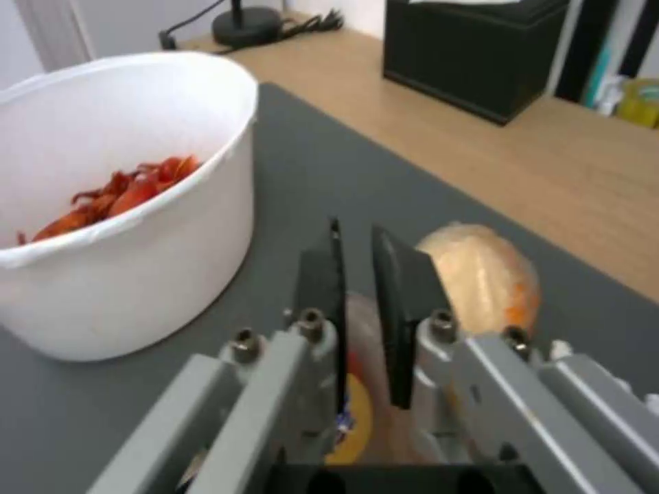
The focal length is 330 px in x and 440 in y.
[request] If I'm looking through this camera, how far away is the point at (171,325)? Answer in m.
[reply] 0.234 m
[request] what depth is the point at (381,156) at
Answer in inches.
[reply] 14.8 in
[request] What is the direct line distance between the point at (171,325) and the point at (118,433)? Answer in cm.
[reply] 5.7 cm
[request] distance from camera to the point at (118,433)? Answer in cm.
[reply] 19.7 cm
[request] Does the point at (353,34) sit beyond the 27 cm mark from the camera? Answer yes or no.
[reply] yes
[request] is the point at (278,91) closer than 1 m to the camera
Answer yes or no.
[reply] yes
